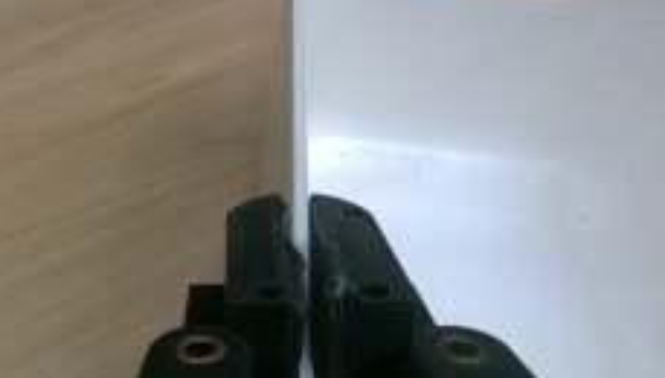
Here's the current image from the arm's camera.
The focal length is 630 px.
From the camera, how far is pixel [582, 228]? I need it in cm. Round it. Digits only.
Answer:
30
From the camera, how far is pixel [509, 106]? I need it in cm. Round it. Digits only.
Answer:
31
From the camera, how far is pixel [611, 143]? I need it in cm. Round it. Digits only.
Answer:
30
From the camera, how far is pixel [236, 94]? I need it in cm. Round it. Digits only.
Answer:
35
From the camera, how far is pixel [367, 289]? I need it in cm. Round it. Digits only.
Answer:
8
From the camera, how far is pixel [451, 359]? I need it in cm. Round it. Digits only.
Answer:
7
